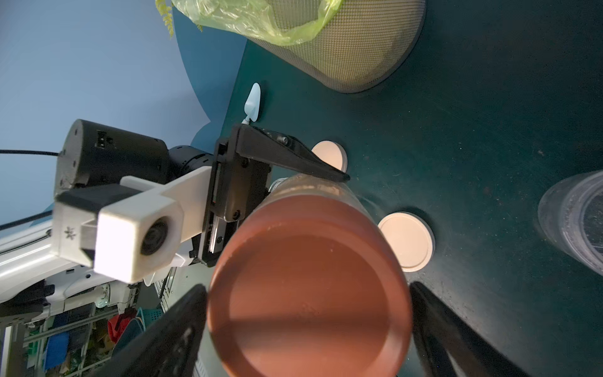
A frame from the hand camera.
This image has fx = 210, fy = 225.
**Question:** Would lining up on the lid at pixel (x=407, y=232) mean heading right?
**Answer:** Yep

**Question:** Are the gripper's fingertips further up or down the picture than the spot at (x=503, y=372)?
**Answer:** Up

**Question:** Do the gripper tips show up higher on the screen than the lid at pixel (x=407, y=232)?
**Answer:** Nope

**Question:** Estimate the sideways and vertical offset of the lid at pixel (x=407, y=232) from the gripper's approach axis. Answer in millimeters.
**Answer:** 154 millimeters right / 119 millimeters down

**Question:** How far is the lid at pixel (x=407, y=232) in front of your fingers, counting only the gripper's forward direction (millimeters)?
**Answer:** 185 millimeters

